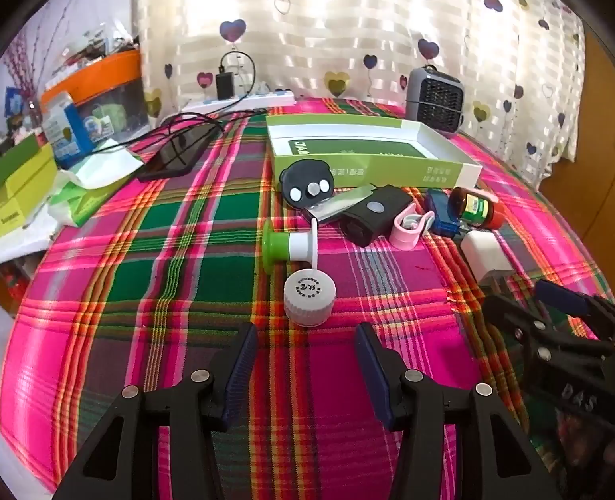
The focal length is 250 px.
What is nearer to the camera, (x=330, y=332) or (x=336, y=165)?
(x=330, y=332)

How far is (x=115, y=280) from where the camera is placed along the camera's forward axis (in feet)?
0.462

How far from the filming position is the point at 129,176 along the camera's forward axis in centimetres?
23.8

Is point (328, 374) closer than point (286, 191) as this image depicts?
Yes

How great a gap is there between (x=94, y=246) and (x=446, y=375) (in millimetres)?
290

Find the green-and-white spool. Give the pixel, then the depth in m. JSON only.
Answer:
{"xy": [291, 244], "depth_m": 0.140}

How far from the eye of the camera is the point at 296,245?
140 mm

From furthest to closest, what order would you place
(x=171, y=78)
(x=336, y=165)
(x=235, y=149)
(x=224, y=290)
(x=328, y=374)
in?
(x=171, y=78), (x=235, y=149), (x=336, y=165), (x=224, y=290), (x=328, y=374)

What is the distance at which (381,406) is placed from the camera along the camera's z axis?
68 mm

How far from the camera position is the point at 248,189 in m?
0.219

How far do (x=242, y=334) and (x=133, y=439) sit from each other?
6.5 cm

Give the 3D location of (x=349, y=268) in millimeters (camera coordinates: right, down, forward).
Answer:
(27, 12, 157)

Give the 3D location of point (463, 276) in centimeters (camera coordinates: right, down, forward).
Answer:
(11.5, 1.8, 15.4)

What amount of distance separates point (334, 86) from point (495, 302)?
628 millimetres

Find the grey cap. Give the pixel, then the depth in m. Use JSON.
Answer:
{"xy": [310, 298], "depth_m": 0.119}

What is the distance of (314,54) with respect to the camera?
0.468 meters

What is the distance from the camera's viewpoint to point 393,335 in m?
0.123

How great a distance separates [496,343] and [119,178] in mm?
386

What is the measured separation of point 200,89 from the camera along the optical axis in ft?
1.637
